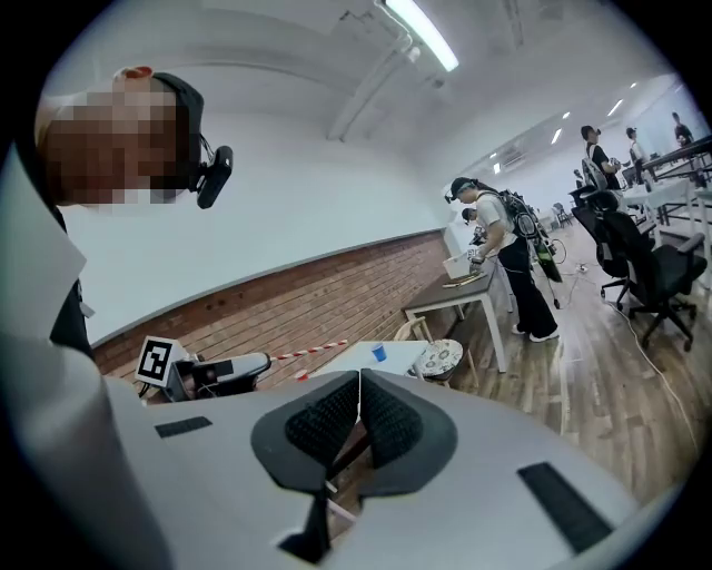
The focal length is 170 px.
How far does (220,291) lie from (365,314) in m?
1.069

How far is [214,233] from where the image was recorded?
773 mm

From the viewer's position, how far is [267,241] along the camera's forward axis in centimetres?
95.5

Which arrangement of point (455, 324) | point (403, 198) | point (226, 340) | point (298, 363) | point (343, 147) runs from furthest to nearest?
point (455, 324), point (403, 198), point (343, 147), point (298, 363), point (226, 340)

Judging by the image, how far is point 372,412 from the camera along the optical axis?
89 mm

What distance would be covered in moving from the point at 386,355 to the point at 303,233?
0.954 m

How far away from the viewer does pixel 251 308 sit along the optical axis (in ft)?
3.036

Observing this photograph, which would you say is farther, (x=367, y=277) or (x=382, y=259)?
(x=382, y=259)

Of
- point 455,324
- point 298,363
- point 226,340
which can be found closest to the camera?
point 226,340

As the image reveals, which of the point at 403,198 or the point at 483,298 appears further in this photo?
the point at 403,198

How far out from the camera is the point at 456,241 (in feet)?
9.165

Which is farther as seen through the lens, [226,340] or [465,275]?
[465,275]

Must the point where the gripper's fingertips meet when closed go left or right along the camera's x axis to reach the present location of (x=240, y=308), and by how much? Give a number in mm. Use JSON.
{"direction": "left", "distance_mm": 700}

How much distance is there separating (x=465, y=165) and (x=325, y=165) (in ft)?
7.878

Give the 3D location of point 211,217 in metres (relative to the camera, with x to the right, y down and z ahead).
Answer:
(-0.877, -0.408, 0.777)

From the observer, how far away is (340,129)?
5.108 feet

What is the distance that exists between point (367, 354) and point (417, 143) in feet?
11.796

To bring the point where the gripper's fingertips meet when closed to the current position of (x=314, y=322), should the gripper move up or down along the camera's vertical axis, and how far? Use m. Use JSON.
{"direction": "down", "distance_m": 0.204}

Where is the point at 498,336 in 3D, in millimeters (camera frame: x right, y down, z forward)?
(1088, 396, 1042)

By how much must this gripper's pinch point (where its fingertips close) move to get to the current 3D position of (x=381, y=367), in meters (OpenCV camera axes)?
(0.117, 0.344, 0.650)

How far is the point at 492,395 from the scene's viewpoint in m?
0.932

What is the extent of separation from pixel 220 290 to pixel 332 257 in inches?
33.12

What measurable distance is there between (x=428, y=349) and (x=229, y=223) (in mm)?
1699

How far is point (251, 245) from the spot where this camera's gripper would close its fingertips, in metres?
1.049

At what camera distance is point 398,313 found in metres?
1.641

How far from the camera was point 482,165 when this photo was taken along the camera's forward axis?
224.2 centimetres

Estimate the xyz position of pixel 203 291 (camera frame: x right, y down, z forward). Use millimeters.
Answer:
(-802, 29, 685)
